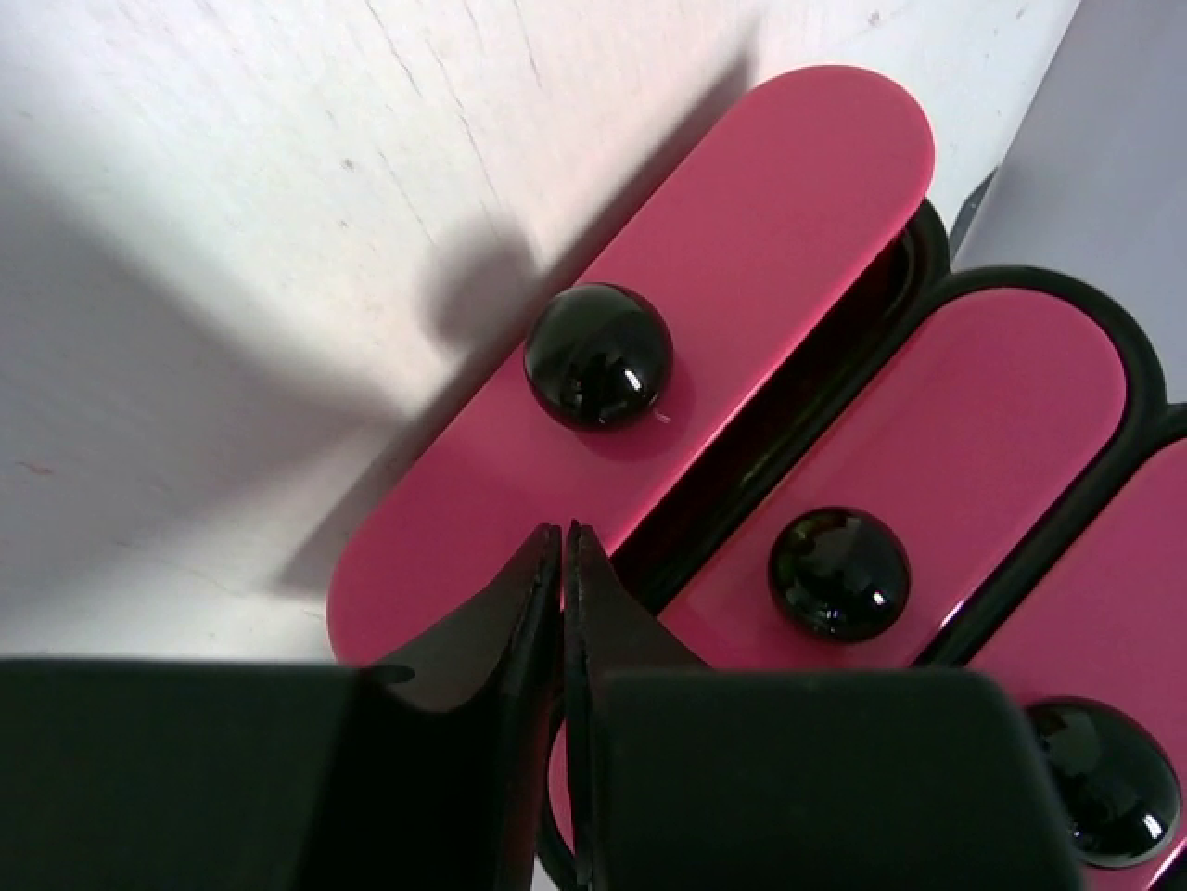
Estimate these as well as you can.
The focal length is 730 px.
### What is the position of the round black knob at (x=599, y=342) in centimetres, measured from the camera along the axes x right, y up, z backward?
(0.1, 2.2, -14.3)

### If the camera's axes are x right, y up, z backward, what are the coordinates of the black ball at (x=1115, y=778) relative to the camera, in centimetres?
(9.8, -6.0, -13.5)

